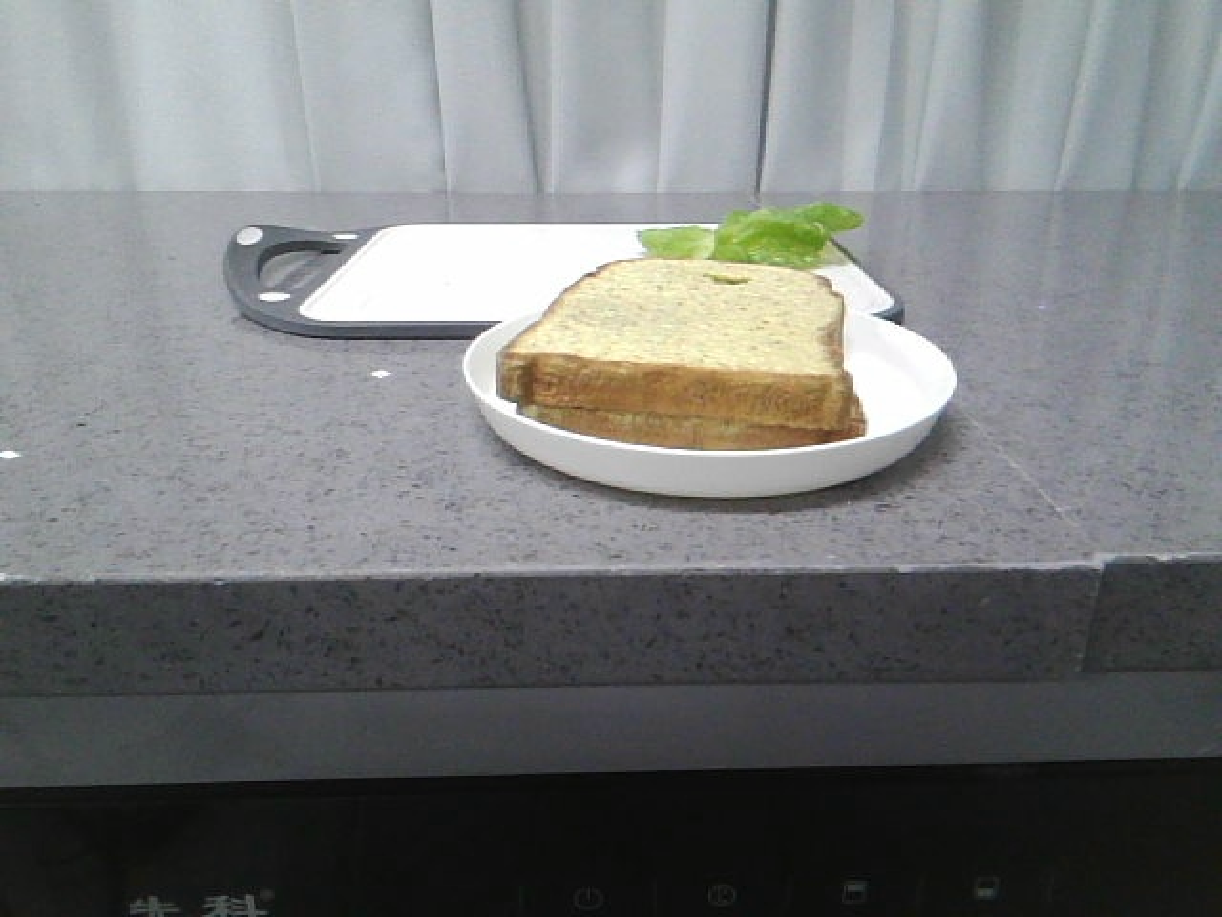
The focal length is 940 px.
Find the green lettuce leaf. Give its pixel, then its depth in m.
(791, 232), 0.542 m
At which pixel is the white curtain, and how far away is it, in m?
(98, 96), 0.816 m
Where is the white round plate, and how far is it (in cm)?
(896, 373), 38.3 cm
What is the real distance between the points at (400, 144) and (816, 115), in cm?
36.8
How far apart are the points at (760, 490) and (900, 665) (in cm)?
6.5
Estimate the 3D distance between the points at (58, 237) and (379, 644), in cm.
77.6
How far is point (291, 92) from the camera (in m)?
0.81
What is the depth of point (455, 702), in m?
0.30
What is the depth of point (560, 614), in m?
0.27
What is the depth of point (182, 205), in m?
0.85
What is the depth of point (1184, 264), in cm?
88.6
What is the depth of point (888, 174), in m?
0.86
